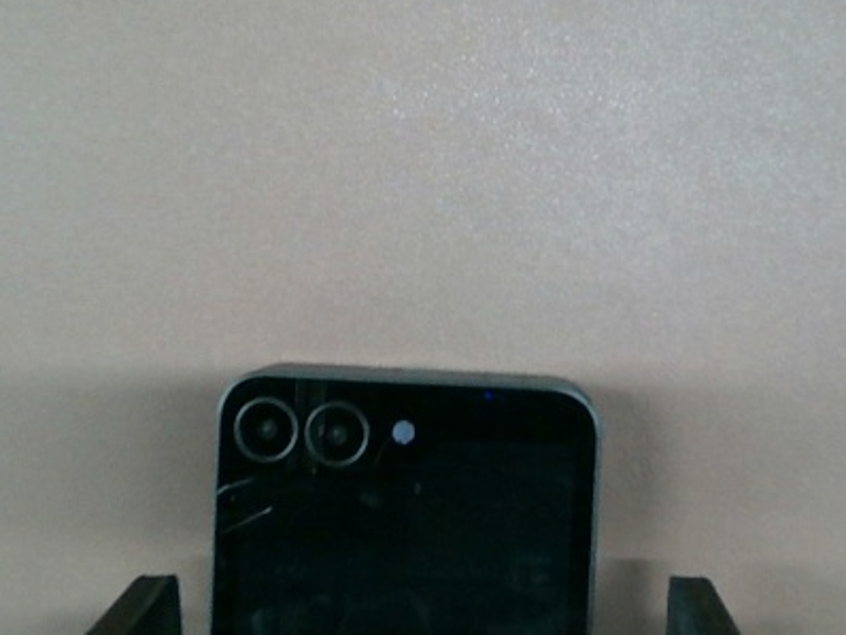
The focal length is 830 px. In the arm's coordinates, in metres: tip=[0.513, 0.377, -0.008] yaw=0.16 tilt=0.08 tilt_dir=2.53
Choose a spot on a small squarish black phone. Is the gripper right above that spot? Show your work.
Small squarish black phone: at (404, 582)
Going straight down, the gripper lands at: (424, 596)
Offset right in the image ≈ -0.001 m
Offset up in the image ≈ 0.010 m
Image right, in the arm's axes = (cos(yaw), sin(yaw)) = (cos(0.16), sin(0.16)) = (0.987, 0.159)
Image up, in the arm's axes = (-sin(yaw), cos(yaw)) = (-0.159, 0.987)
Move = offset right × image right + offset up × image up = -0.001 × (0.987, 0.159) + 0.010 × (-0.159, 0.987) = (-0.003, 0.010) m
Target = tip + move = (0.513, 0.377) + (-0.003, 0.010) = (0.510, 0.387) m
Distance to move = √((-0.003)² + 0.010²) = 0.010 m
Lined up (within 0.02 m)? 0.010 < 0.02, so yes
